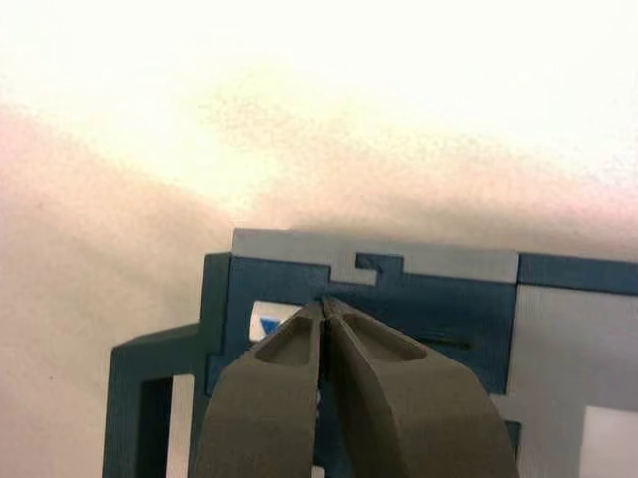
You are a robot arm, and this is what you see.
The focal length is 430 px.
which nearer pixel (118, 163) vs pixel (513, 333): pixel (513, 333)
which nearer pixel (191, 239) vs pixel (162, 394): pixel (162, 394)
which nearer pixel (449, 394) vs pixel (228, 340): pixel (449, 394)
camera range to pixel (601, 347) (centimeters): 14
